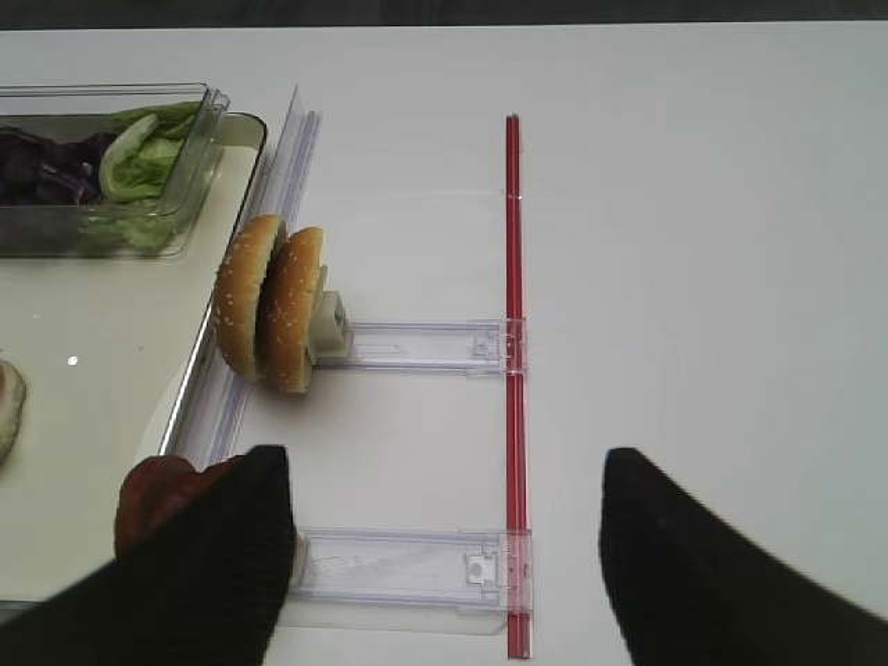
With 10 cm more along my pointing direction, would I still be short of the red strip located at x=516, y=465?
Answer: yes
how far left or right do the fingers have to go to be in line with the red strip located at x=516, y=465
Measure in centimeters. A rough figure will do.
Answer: 4 cm to the right
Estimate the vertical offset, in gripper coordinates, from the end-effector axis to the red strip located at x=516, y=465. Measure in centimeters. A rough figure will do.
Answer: 14 cm down
